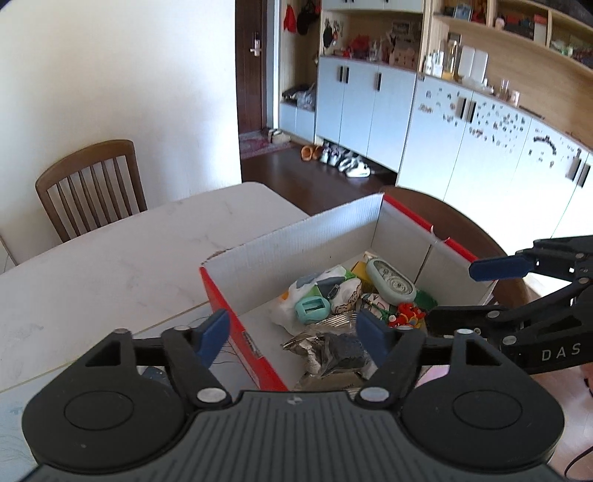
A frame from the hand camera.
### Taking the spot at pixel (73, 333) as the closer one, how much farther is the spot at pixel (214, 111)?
82.4 cm.

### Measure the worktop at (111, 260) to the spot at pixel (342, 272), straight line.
39.2 cm.

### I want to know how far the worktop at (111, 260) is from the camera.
41.7 cm.

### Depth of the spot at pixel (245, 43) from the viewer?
230.7 cm.

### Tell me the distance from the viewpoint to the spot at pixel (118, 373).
6.0 cm.

